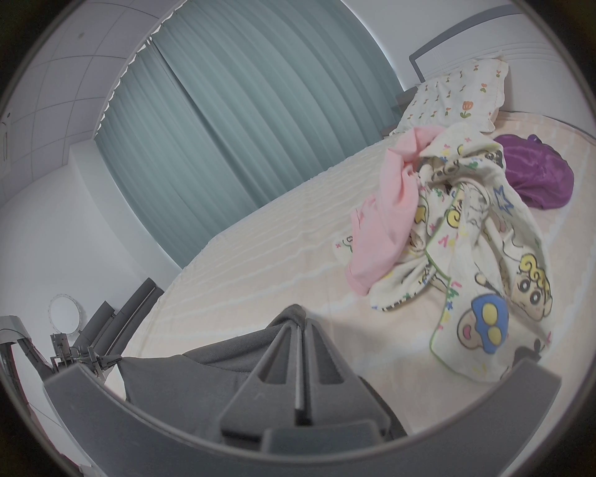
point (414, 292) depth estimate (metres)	0.13
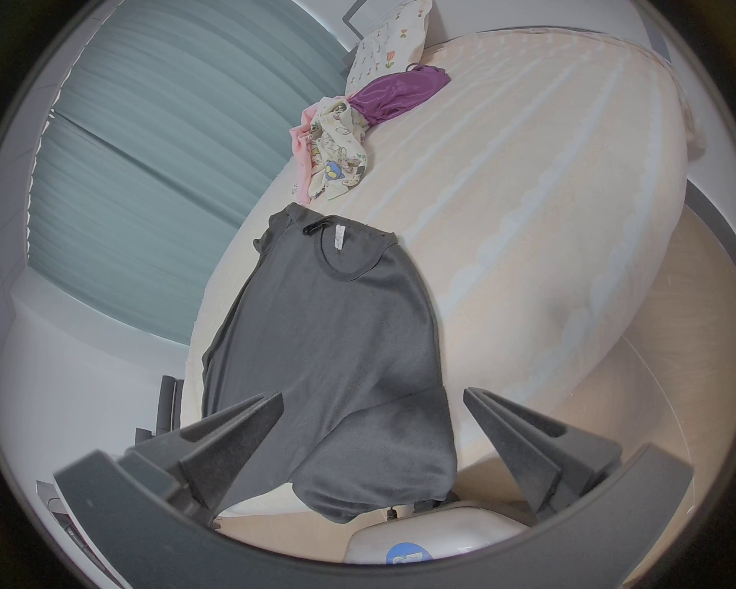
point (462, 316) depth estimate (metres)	0.12
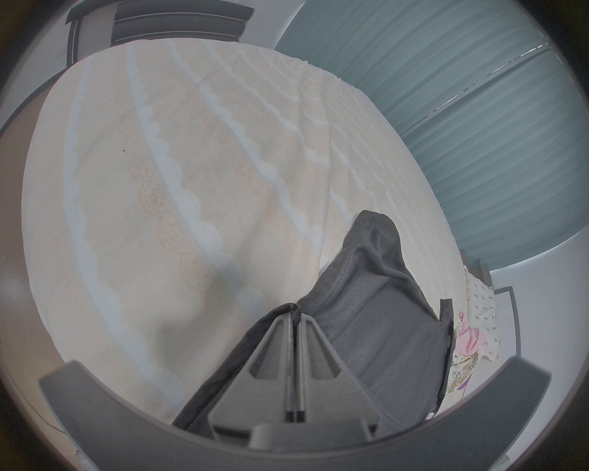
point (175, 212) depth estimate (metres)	0.09
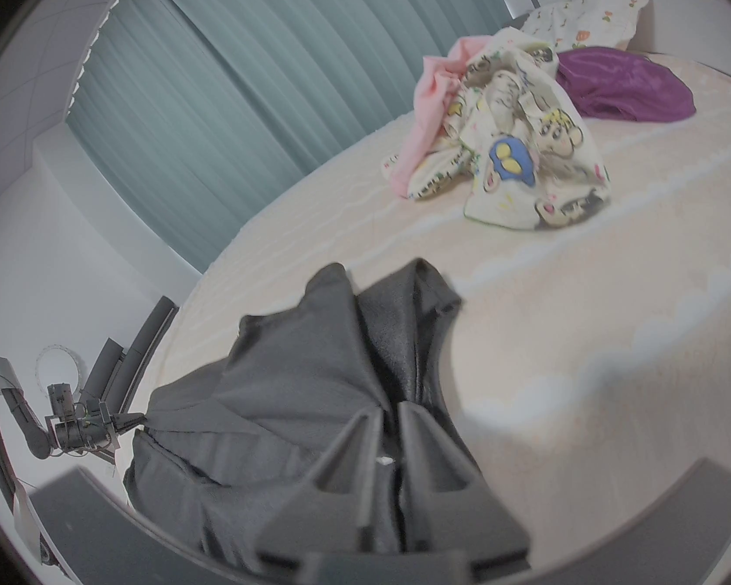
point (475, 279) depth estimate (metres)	0.12
